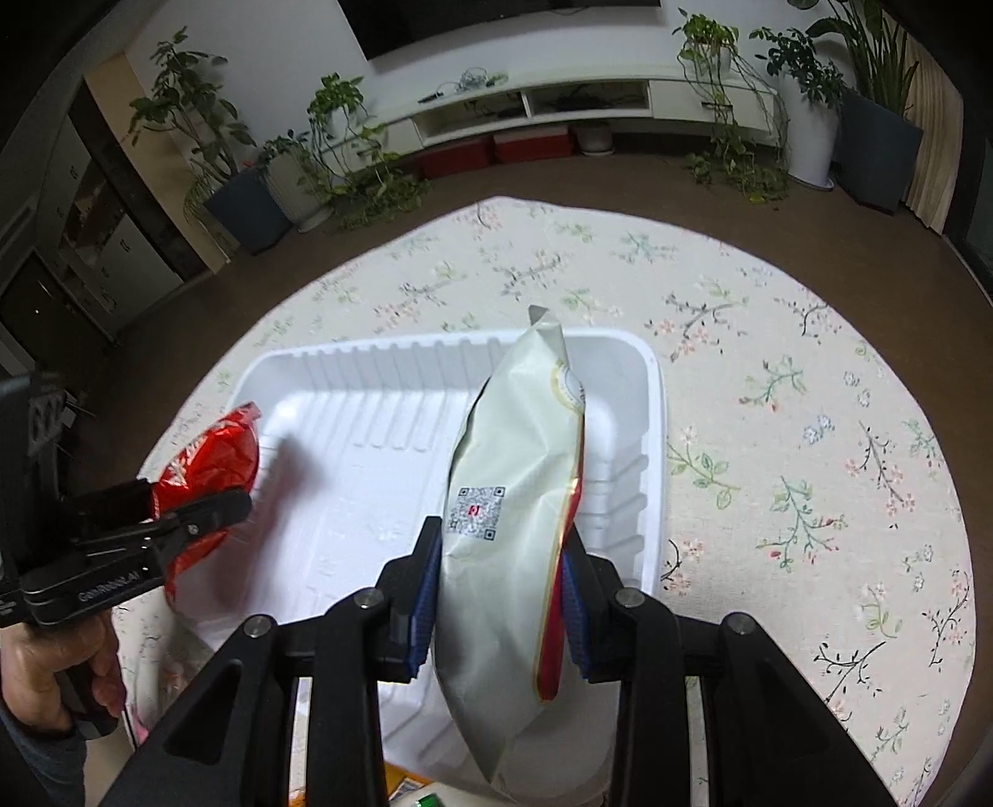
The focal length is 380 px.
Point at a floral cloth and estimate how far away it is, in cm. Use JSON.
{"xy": [815, 514], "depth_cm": 12.5}
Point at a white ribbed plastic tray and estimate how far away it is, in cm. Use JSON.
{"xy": [360, 424], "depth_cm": 21.6}
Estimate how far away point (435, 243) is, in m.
0.300
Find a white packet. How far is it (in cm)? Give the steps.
Location: (515, 480)
Endpoints: (443, 542), (560, 555)
Size in pixels = sqrt((560 - 443)^2 + (555 - 542)^2) = 118 px
Actual size ≈ 3.3 cm
Depth = focal length * actual size / size in pixels = 380 * 3.3 / 118 = 10.6 cm
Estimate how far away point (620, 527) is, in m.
0.138
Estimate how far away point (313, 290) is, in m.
0.331
